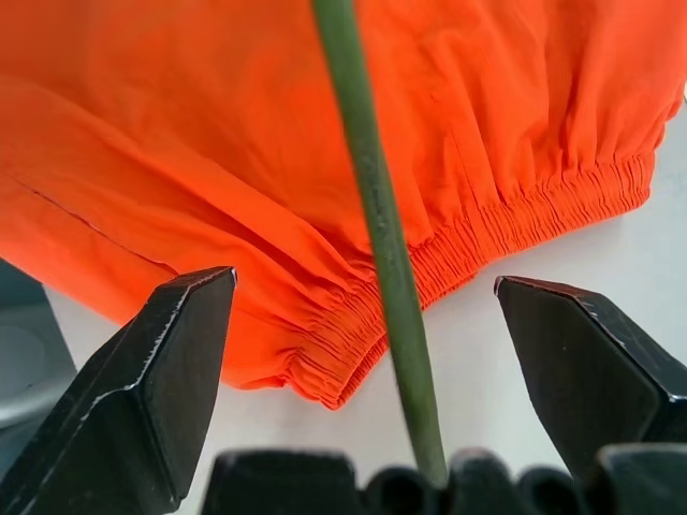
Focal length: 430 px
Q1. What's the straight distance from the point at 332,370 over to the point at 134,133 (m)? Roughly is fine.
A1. around 0.14 metres

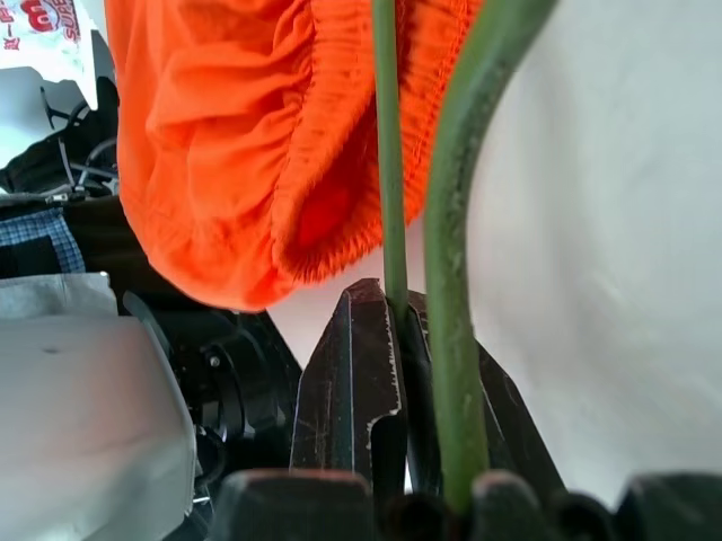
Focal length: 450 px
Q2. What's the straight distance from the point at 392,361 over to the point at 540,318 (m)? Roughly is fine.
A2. around 0.07 metres

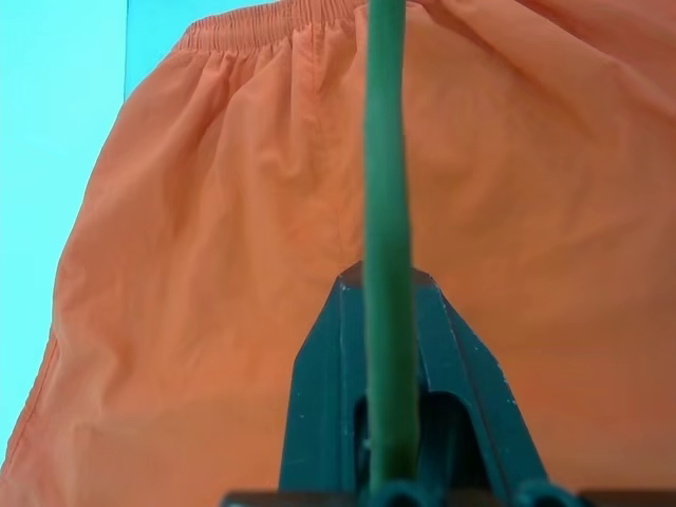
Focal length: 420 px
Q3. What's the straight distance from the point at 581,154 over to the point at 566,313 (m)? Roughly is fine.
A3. around 0.07 metres

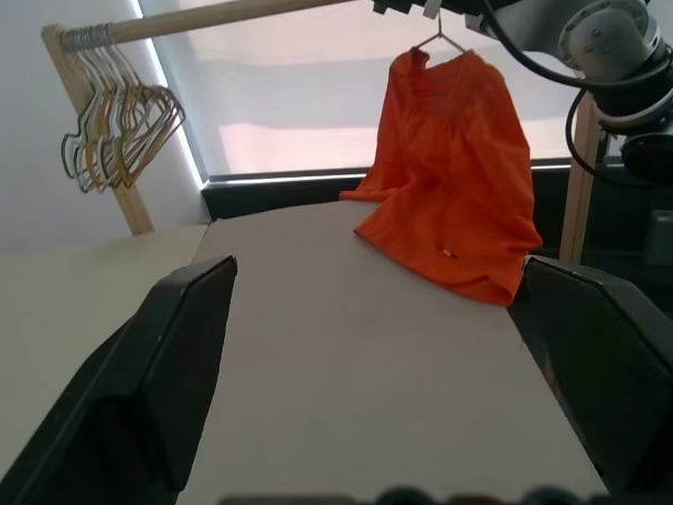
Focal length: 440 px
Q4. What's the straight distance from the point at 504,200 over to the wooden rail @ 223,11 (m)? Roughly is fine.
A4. around 0.46 metres

